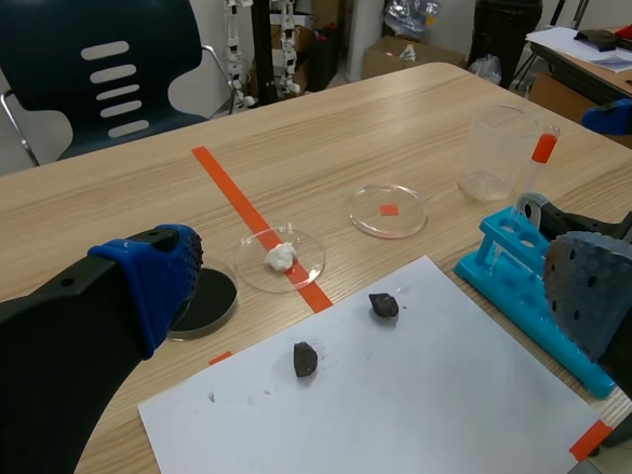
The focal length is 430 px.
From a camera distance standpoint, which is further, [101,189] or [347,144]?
[347,144]

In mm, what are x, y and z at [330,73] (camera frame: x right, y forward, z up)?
(77, 2320, 889)

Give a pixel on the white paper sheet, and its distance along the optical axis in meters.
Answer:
(386, 408), 0.319 meters

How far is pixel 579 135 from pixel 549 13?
190.0 centimetres

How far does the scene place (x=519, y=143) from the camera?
45.2cm

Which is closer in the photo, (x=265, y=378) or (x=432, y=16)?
(x=265, y=378)

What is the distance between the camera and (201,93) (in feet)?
6.146

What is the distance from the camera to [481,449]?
11.71 inches

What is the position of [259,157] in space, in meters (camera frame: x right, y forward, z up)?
(-0.074, 0.564, 0.105)

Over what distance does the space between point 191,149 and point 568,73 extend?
38.12 inches

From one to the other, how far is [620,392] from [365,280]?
9.02 inches

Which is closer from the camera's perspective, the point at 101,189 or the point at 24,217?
the point at 24,217

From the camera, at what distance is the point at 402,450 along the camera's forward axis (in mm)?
296

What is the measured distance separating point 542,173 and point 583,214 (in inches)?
3.30

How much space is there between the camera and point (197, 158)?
55.8 cm

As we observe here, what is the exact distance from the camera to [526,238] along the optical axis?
36.4cm

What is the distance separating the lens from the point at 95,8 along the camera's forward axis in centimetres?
89.5

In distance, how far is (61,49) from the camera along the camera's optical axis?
0.889 meters
